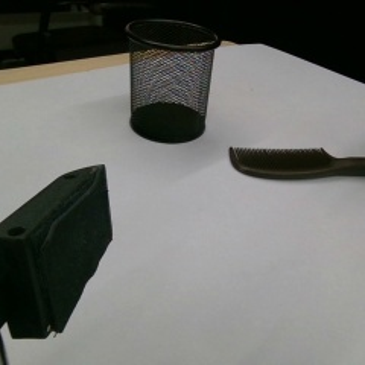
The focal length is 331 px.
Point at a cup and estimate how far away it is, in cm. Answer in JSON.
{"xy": [172, 80], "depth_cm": 30.2}
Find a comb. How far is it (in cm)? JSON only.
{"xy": [283, 161], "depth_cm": 33.5}
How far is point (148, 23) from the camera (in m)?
0.33
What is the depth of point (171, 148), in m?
0.34
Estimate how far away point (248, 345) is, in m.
0.19
